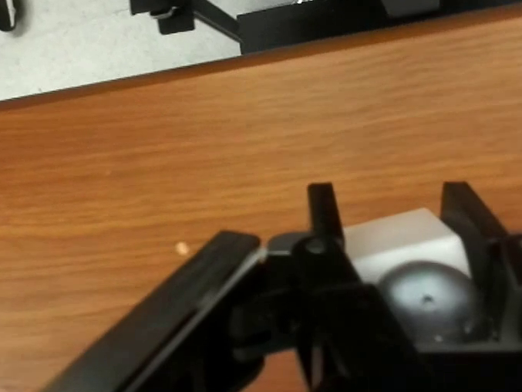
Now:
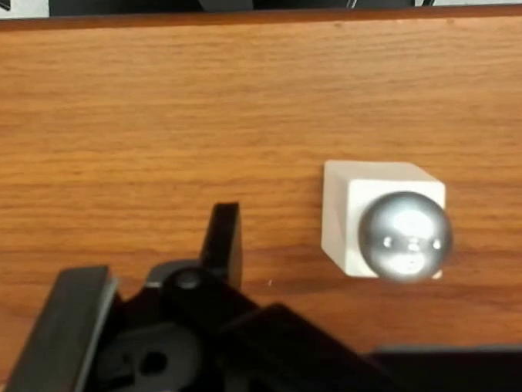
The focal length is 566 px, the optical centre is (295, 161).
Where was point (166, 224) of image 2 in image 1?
hidden
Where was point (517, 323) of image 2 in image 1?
out of view
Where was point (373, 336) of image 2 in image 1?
out of view
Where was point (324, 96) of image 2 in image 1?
out of view
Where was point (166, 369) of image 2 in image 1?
on the gripper
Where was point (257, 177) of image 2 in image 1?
out of view
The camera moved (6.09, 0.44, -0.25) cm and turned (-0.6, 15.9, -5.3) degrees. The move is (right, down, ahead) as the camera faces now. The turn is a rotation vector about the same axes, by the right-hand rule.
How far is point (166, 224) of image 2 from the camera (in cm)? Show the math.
Same point in image 1: hidden, so can't triangulate
Depth by eye ~ 22.9 cm
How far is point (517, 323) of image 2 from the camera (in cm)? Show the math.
Same point in image 1: out of view, so can't triangulate
Depth by eye ~ 23.4 cm
